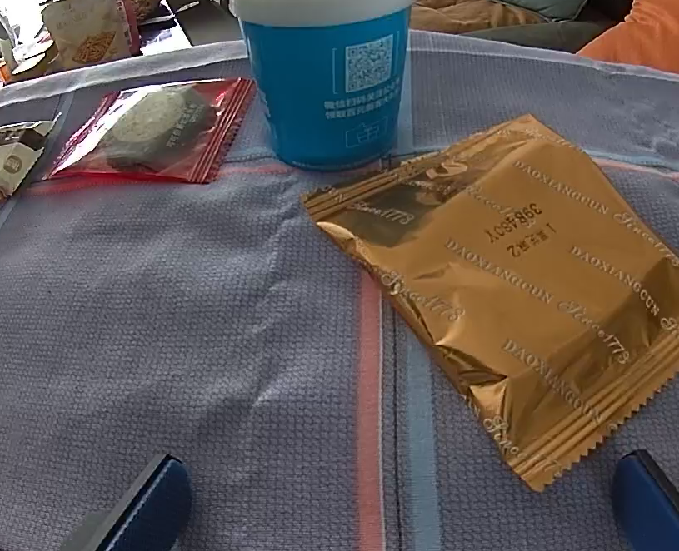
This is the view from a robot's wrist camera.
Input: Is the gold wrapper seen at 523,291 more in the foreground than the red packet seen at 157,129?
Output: yes
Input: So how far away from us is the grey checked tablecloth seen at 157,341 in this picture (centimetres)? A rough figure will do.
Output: 14 cm
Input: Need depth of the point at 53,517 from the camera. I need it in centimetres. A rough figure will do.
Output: 11 cm
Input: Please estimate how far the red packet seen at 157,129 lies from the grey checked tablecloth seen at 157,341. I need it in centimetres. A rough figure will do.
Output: 10 cm
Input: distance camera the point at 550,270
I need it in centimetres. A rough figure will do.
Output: 13 cm
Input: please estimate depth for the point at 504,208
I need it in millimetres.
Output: 140 mm
